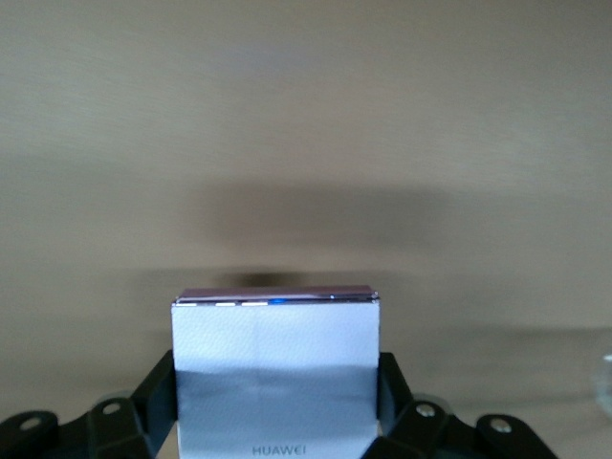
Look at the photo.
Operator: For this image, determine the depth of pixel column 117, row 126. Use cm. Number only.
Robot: 16.5
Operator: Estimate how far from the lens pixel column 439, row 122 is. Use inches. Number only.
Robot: 7.2
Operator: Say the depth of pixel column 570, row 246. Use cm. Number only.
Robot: 20.5
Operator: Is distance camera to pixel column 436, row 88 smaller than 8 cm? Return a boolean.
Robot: False
